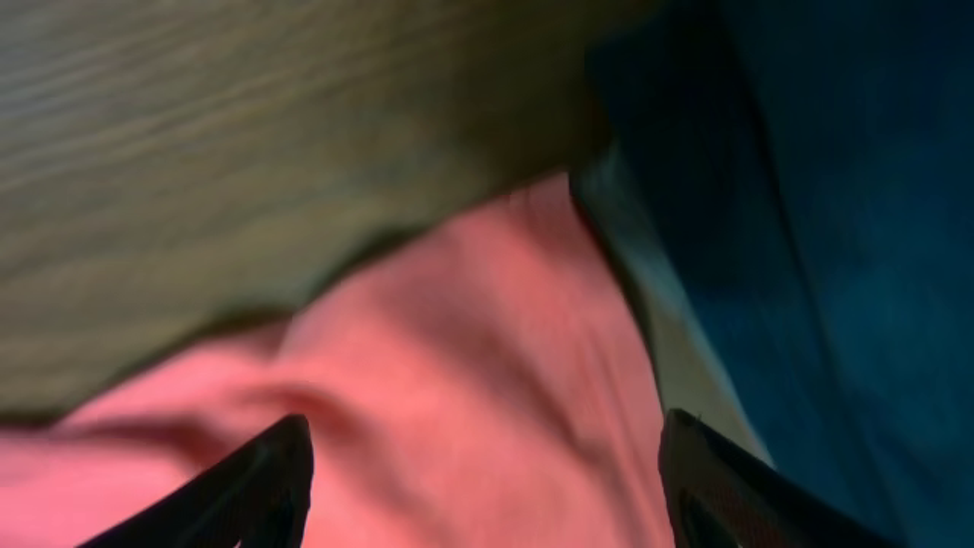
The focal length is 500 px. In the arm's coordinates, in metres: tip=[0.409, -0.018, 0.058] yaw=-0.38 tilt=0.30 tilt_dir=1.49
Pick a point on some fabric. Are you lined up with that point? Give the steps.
Fabric: at (461, 367)
Where the gripper would land: (501, 350)
Gap right in the image ≈ -0.013 m
Gap up in the image ≈ -0.007 m
Image right, in the arm's axes = (cos(yaw), sin(yaw)) = (cos(-0.38), sin(-0.38)) = (0.929, -0.371)
Image up, in the arm's axes = (-sin(yaw), cos(yaw)) = (0.371, 0.929)
Move = gap right × image right + gap up × image up = -0.013 × (0.929, -0.371) + (-0.007) × (0.371, 0.929) = (-0.015, -0.002) m
Target = tip + move = (0.409, -0.018) + (-0.015, -0.002) = (0.394, -0.020) m
Distance to move = √((-0.015)² + (-0.002)²) = 0.015 m
Lined up (within 0.02 m)? 0.015 < 0.02, so yes
